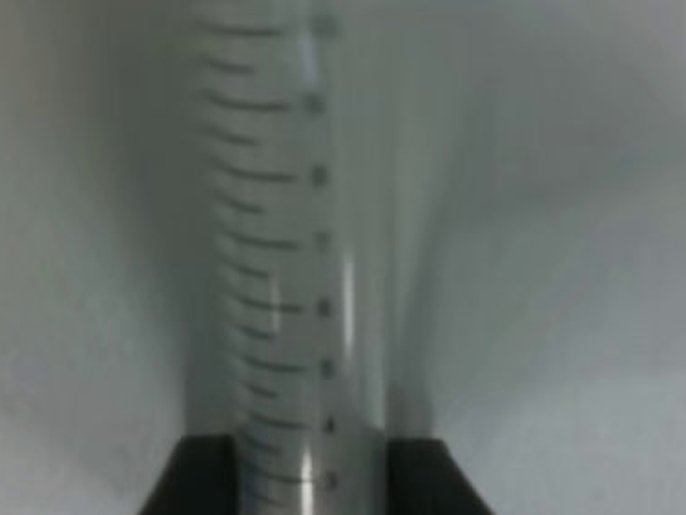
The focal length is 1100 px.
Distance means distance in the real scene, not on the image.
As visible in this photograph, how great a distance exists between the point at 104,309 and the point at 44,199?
14 millimetres

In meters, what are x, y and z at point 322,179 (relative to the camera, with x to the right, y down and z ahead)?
(-0.002, -0.008, 0.110)

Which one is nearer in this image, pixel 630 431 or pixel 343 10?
pixel 343 10

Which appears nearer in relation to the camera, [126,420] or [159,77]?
[159,77]

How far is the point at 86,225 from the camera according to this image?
0.391 ft

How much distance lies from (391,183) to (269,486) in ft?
0.118

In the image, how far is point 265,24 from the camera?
0.340 feet

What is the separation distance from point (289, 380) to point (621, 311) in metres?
0.038

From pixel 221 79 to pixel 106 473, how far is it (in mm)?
54

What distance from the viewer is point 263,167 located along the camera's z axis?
0.109 meters

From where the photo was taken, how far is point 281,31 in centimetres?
10.4

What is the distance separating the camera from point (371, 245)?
11.4 centimetres

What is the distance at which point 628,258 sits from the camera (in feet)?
0.404

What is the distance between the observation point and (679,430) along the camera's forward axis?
13.2 centimetres

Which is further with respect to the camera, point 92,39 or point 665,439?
point 665,439

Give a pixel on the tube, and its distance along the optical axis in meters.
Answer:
[278,161], 0.109 meters

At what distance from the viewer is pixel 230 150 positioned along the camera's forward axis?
0.108 metres

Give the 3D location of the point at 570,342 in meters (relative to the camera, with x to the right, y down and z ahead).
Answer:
(0.026, 0.010, 0.127)
